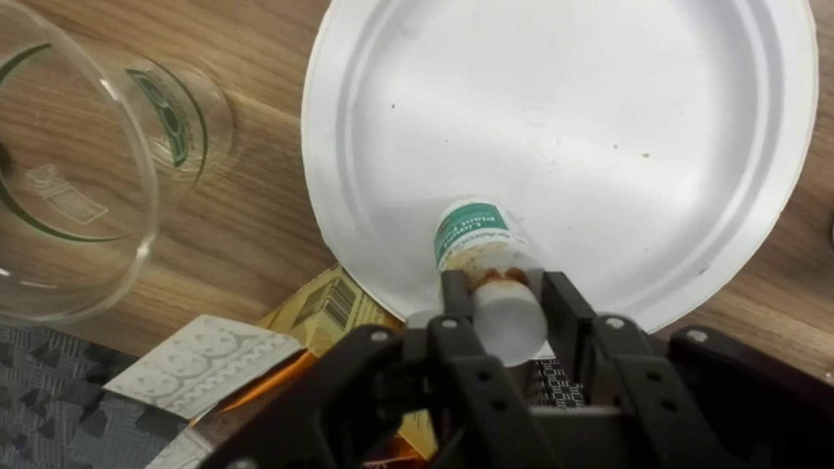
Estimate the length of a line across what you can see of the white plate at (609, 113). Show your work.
Physical size ≈ 22.0 cm
Edge pixels: (305, 165), (801, 165)
Size in the image = 801 - 305 = 496 px
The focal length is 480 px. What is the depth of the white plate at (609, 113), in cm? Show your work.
Depth = focal length * physical size / size in the image = 480 * 22.0 / 496 = 21.3 cm
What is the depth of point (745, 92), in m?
0.199
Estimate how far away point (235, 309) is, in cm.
27.3
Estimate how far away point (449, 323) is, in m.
0.126
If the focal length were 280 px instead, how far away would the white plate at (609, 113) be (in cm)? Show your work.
Depth = focal length * physical size / size in the image = 280 * 22.0 / 496 = 12.4 cm
